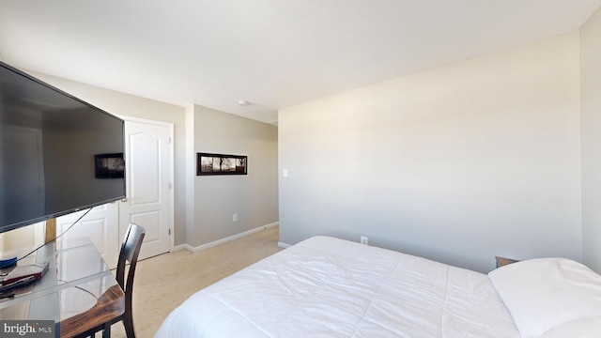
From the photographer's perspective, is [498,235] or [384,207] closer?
[498,235]

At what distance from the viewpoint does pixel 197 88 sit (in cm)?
269

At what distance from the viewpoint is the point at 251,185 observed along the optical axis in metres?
4.27

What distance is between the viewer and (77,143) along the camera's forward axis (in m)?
1.36

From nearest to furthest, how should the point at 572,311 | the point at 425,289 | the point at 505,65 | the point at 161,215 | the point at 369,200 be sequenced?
1. the point at 572,311
2. the point at 425,289
3. the point at 505,65
4. the point at 369,200
5. the point at 161,215

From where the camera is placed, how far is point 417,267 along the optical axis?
4.83 feet

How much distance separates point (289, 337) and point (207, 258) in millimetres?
2654

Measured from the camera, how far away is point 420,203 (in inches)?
88.4

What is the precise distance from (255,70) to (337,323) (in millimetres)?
2262

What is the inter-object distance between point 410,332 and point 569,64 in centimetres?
234

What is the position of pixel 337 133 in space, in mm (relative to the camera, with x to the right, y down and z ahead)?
(513, -487, 2887)

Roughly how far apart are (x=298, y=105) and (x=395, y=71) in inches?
59.0

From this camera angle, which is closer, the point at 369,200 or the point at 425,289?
the point at 425,289

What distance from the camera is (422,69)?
7.29 ft

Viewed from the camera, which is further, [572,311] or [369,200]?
[369,200]

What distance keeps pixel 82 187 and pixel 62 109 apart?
511 mm

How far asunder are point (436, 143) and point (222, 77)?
243cm

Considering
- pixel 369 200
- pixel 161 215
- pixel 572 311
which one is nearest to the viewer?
pixel 572 311

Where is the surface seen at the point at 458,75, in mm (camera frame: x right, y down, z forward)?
(1548, -914, 2041)

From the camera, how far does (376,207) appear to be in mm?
2549

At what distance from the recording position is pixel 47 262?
47.9 inches

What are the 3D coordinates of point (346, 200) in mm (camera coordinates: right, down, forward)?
(624, 422, 2799)

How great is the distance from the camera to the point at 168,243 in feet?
10.8
